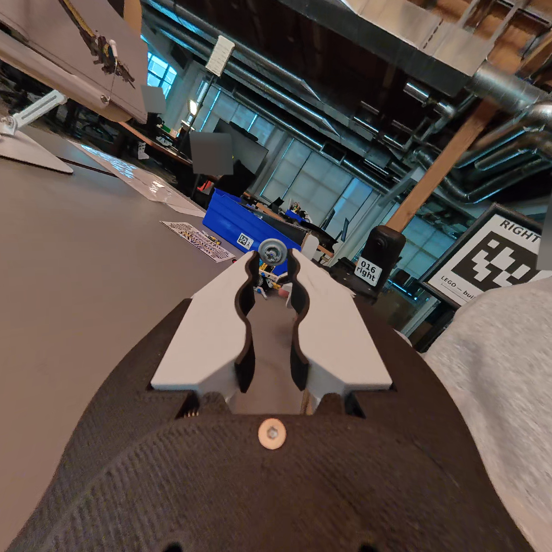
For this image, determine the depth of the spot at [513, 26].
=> 86.8in
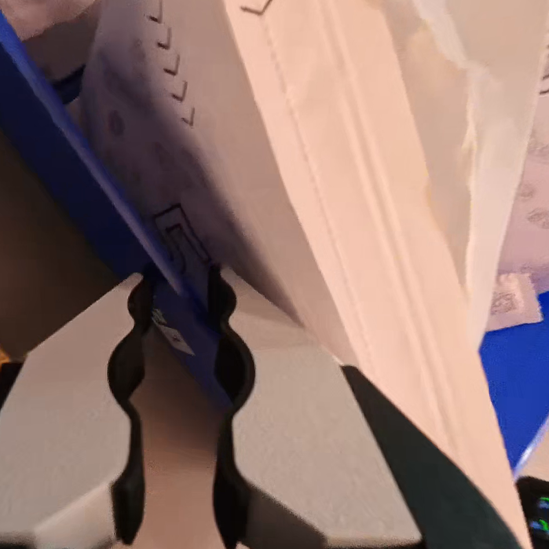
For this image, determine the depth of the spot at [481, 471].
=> 5.5in
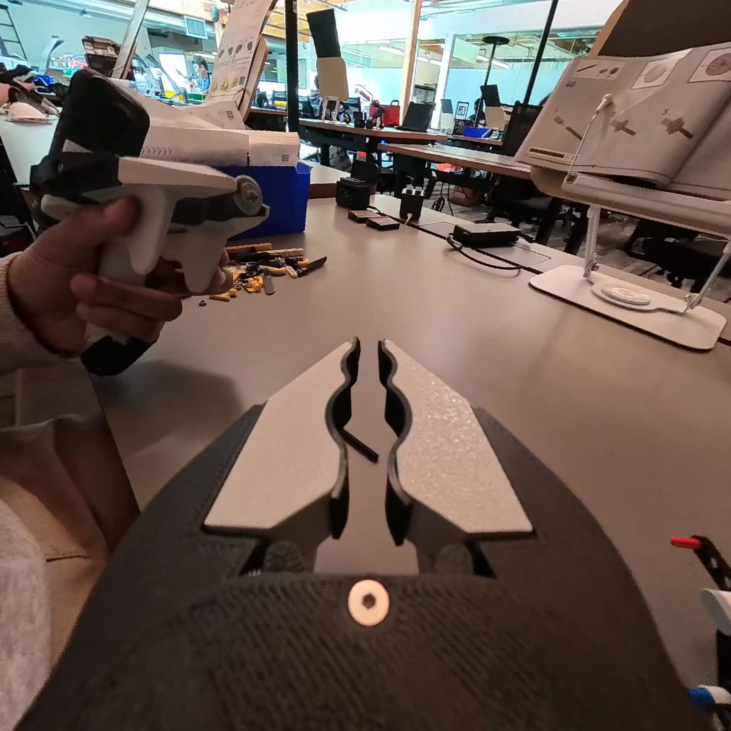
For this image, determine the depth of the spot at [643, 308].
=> 17.5in
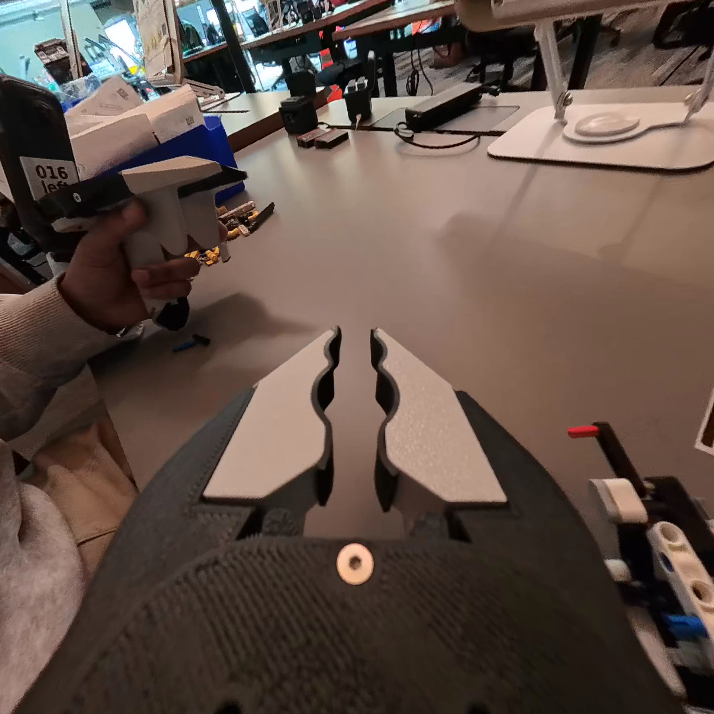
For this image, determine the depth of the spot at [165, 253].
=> 10.8in
